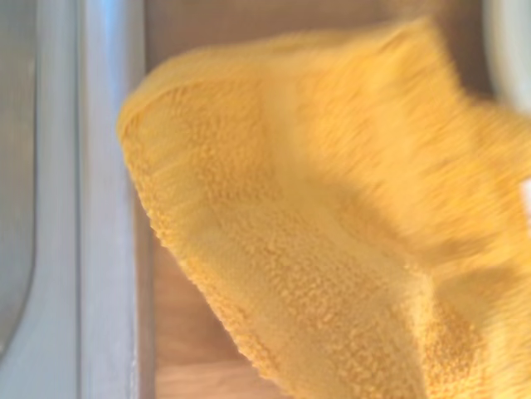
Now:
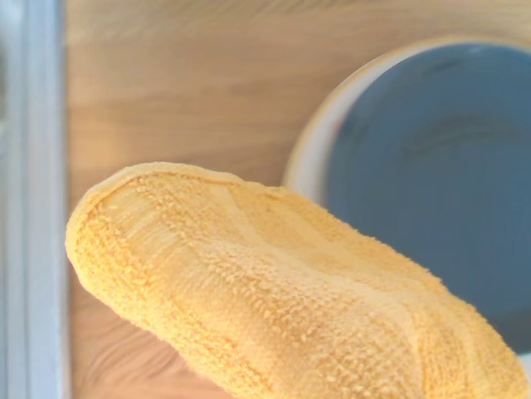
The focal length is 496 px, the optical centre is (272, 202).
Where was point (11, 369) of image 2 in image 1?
[45, 204]
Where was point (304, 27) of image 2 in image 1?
out of view
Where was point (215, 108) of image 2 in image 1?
out of view
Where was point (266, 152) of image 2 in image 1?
out of view
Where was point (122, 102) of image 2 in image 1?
out of view
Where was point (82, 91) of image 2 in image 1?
out of view
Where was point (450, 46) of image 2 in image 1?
out of view
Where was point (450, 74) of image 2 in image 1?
out of view
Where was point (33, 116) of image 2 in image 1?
out of view
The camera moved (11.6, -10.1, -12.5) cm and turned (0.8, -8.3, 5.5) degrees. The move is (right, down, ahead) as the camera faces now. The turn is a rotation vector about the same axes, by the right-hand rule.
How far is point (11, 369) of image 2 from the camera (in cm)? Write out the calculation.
Match in image 1: (45, 204)
Lens distortion: small
With the camera's turn undone = (45, 204) rotated by (-0.8, 8.3, -5.5) degrees = (128, 228)
Disparity in y = 228 - 369 = -141 px
Pixels from centre = 228 - 202 = 26 px
Depth = (focal length * move down - pixels from centre * move ahead) / disparity = (496 * (-10.1) - 26 * (-12.5)) / (-141) = (-5009.6 - (-325)) / (-141) = -4684.6 / (-141) = 33.2 cm
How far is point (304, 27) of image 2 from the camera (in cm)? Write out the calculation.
Match in image 1: out of view, so can't triangulate
Estimated depth: about 38.9 cm
